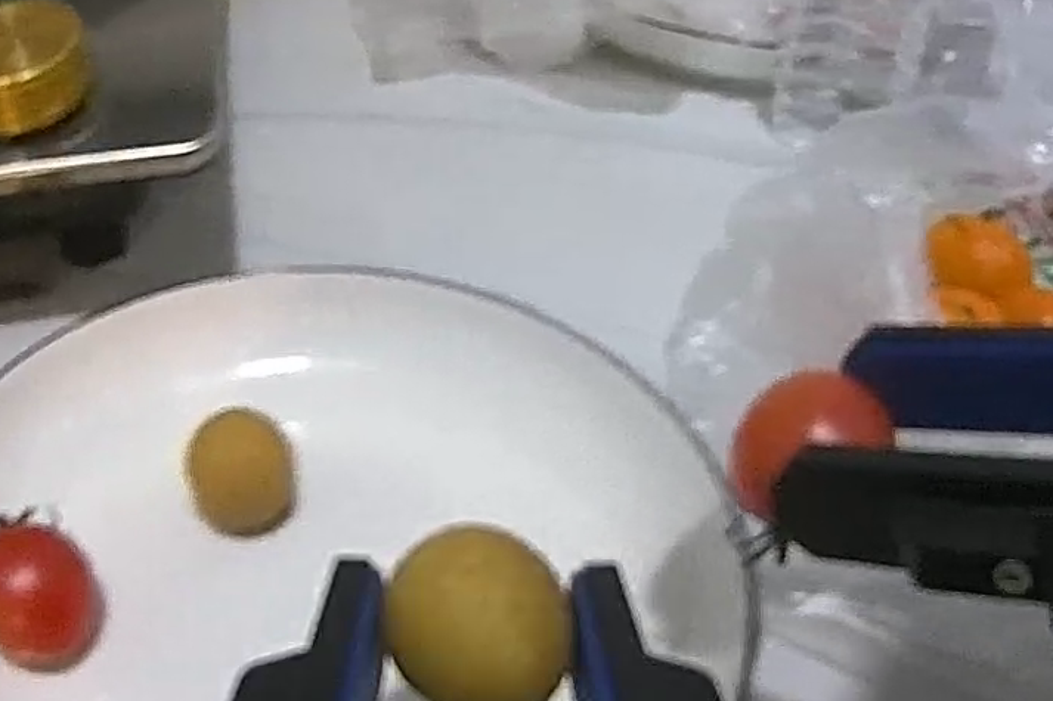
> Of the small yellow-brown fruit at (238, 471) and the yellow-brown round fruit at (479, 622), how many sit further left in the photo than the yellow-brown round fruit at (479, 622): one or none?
one
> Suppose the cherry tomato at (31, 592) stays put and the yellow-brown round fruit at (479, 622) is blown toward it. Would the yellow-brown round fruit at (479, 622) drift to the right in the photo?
no
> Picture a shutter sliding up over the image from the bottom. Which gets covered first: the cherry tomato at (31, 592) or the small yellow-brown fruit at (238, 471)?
the cherry tomato
